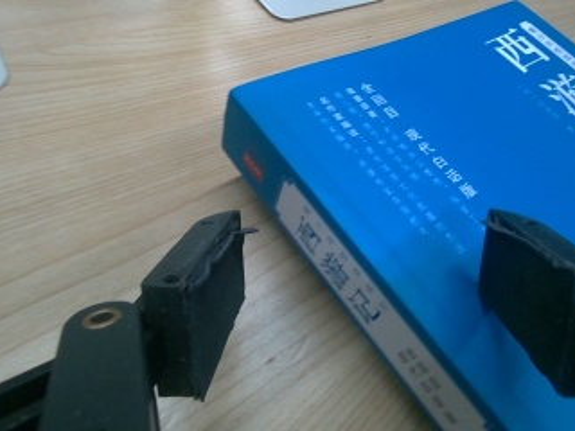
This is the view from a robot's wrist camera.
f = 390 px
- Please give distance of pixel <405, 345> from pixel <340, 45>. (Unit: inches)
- 7.0 in
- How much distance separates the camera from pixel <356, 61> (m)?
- 0.145 m
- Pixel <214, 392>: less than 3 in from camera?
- no
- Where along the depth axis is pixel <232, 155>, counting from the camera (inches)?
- 5.5 in
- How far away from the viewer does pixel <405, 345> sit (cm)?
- 10.3 cm
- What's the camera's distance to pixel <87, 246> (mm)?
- 141 mm
